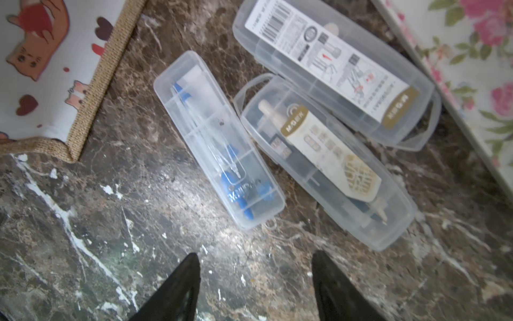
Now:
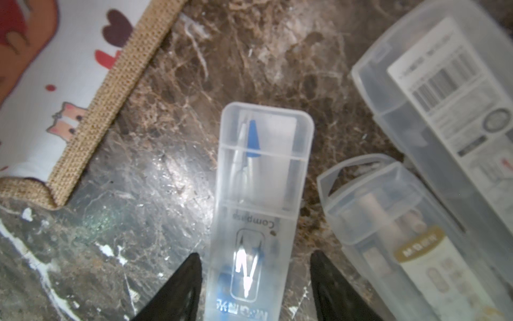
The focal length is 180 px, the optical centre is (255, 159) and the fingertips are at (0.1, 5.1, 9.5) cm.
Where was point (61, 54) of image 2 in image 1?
[71, 46]
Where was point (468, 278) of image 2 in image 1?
[330, 137]
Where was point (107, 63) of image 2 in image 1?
[99, 52]
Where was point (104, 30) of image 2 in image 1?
[96, 30]
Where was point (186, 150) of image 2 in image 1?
[154, 101]
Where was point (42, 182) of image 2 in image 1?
[62, 142]
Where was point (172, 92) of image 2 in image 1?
[141, 64]
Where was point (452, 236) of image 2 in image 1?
[314, 111]
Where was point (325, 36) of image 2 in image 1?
[227, 8]
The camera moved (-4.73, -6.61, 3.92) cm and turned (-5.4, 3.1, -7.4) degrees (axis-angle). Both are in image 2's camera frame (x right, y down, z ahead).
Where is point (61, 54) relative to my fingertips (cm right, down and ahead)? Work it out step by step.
Match in image 1: (71, 46)
Lens distortion: small, but non-square pixels can throw off triangulation
Estimated depth ≈ 8.1 cm
Right of the camera ≈ -8.8 cm
Down from the camera ≈ -4.4 cm
Offset = (right, down, depth) - fingertips = (-8.8, -4.4, 8.1) - (0.1, 5.1, 9.5) = (-8.9, -9.5, -1.4) cm
Between the fingers? no
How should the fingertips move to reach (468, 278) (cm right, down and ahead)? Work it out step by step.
Match in image 1: (330, 137)
Lens distortion: small
With the camera's turn undone = (330, 137) rotated by (5.4, -3.1, 7.4) degrees = (323, 129)
Parallax in y = 129 - 278 = -149 px
Pixels from centre = 129 - 159 = -30 px
Depth = (focal length × move down - pixels from centre × move ahead) / parallax = (180 × (-6.61) - (-30) × 3.92) / (-149) = (-1189.8 - (-117.6)) / (-149) = -1072.2 / (-149) = 7.2 cm
Right of the camera ≈ 8.5 cm
Down from the camera ≈ 4.4 cm
Offset = (right, down, depth) - fingertips = (8.5, 4.4, 7.2) - (0.1, 5.1, 9.5) = (8.4, -0.7, -2.3) cm
Between the fingers? no
